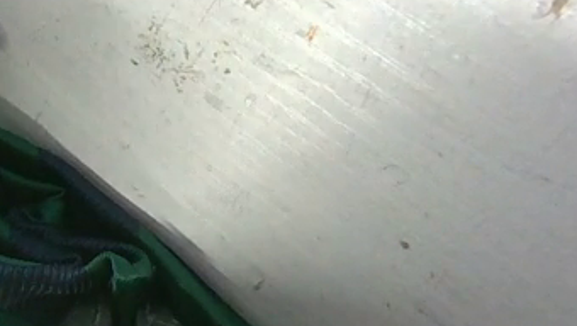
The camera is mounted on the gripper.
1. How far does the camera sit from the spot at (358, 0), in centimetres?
9.0 cm.
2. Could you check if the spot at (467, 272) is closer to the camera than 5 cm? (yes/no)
No.
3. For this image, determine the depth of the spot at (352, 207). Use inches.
4.2 in.
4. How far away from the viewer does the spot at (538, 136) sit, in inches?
3.4 in.
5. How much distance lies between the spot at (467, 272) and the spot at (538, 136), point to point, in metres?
0.023 m.
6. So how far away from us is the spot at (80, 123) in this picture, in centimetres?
13.4 cm.
